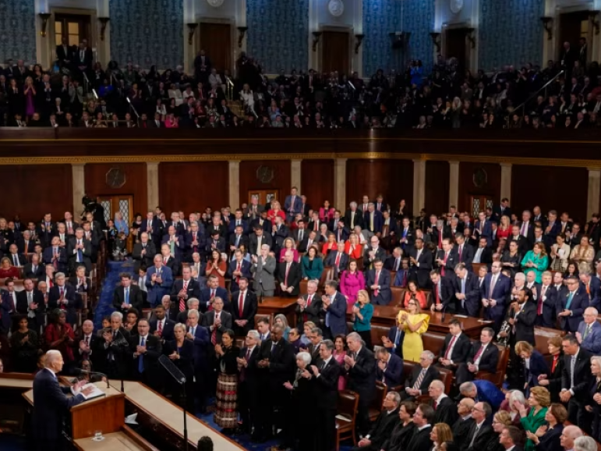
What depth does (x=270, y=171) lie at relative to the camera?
22224mm

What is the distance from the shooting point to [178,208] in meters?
21.0

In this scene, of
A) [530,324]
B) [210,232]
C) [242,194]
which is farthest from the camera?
[242,194]

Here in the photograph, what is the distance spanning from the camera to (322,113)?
23.8 metres

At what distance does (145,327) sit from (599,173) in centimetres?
1180

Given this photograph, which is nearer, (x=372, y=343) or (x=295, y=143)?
(x=372, y=343)

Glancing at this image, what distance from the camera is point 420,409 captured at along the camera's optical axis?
7.67 m

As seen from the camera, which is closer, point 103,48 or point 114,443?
point 114,443

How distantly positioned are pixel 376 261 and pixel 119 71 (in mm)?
12445

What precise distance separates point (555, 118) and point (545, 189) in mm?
1781

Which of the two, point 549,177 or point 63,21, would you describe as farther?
point 63,21

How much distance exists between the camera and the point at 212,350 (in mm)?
10622

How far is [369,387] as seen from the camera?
30.5ft

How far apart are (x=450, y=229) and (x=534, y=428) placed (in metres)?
8.71

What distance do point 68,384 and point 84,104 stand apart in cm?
1259

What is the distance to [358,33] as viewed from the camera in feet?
91.4

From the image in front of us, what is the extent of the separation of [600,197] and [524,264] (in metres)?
5.50

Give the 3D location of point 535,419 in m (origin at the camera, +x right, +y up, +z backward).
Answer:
(2.38, -1.96, -7.77)

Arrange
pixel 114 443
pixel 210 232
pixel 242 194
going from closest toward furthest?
pixel 114 443, pixel 210 232, pixel 242 194

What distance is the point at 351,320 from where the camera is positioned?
11928mm

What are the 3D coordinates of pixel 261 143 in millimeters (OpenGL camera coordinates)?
(-1115, 2352, -21711)

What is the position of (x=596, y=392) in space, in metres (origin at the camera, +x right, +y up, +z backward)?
(3.23, -1.82, -8.37)

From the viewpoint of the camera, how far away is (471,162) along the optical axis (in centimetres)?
2085
